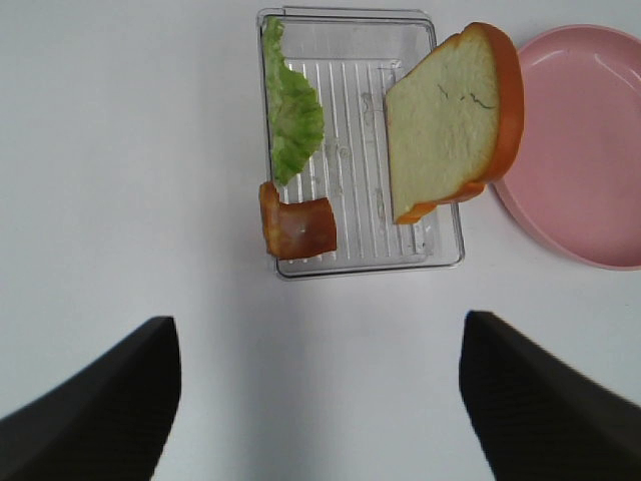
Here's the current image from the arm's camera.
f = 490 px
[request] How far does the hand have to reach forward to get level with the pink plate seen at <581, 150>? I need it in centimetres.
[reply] 32 cm.
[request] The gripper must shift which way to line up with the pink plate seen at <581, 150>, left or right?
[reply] Easy: right.
